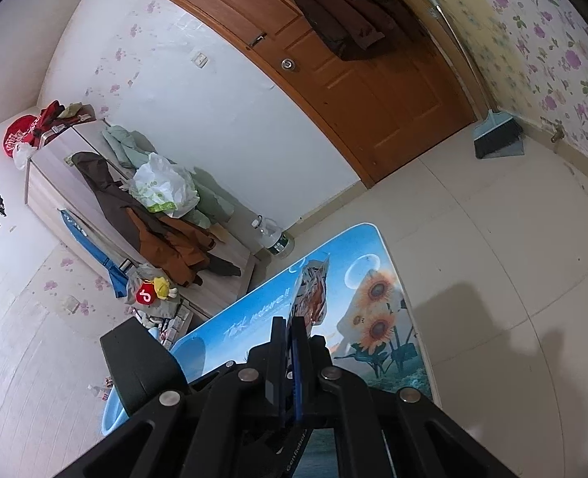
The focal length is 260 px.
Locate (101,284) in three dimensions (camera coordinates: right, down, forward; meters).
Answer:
(-1.239, 0.271, 1.266)

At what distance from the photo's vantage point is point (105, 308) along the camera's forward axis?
1.216 m

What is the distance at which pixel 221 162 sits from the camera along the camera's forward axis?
62.01 inches

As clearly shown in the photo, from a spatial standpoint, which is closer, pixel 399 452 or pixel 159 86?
pixel 399 452

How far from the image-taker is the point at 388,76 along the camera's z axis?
44.78 inches

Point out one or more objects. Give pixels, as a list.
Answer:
- snack bag [314,291]

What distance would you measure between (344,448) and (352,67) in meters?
1.520

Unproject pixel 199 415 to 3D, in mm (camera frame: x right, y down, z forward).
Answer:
(-28, 53, 59)

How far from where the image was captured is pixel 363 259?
30.6 centimetres

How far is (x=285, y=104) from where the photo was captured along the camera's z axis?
1.323m

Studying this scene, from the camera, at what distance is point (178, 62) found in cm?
115.1

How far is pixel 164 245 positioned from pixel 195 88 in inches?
37.84

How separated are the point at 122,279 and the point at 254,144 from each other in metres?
1.100

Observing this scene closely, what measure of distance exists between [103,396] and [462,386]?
1657 mm

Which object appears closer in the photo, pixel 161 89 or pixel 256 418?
pixel 256 418

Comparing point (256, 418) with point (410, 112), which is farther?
point (410, 112)

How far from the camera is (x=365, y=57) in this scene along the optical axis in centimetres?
108.8

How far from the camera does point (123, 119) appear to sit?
1.361 meters
